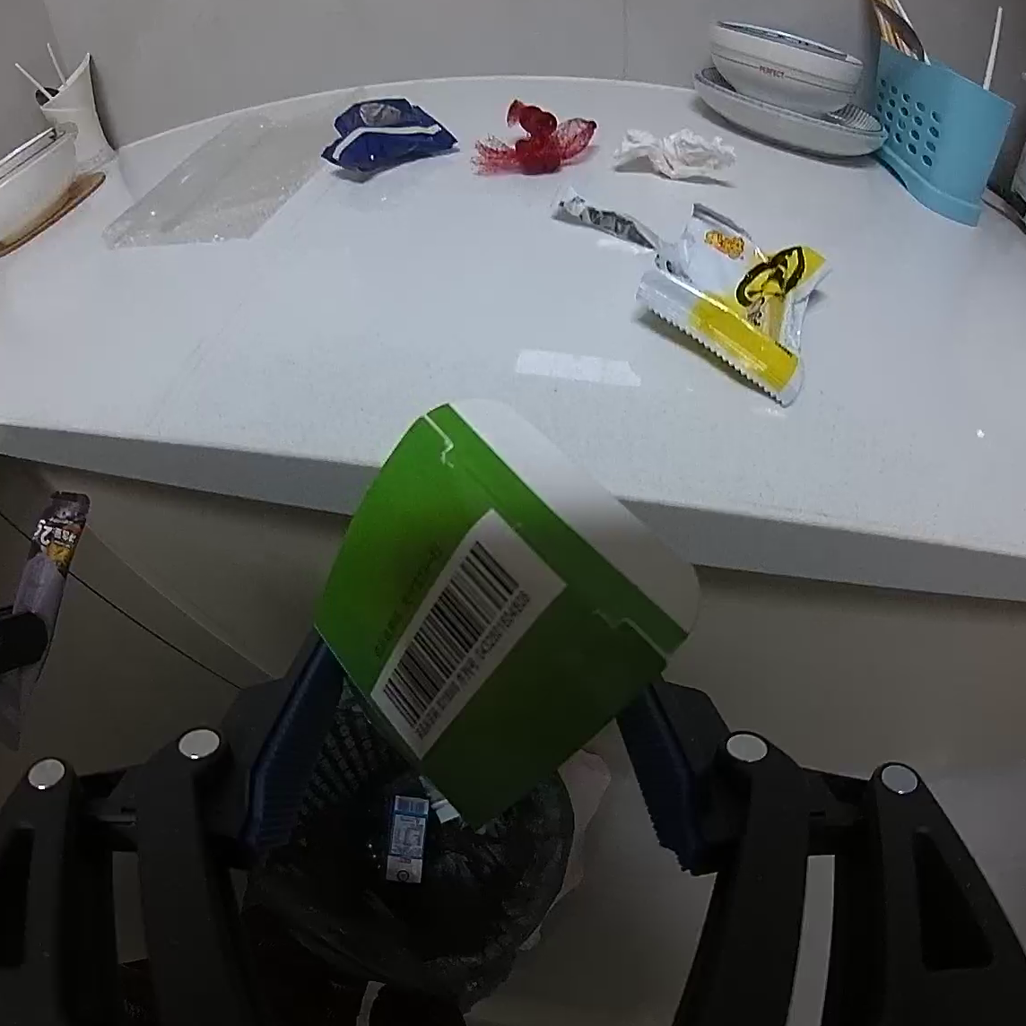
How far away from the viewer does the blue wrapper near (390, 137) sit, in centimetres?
32.2 centimetres.
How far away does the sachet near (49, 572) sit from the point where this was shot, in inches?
6.5 inches.
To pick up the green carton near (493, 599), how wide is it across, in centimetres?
4.8 centimetres.
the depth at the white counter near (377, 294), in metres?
0.246 metres.
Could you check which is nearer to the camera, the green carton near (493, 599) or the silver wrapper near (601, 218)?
The green carton.
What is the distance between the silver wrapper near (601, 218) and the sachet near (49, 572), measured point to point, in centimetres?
30.3 centimetres.
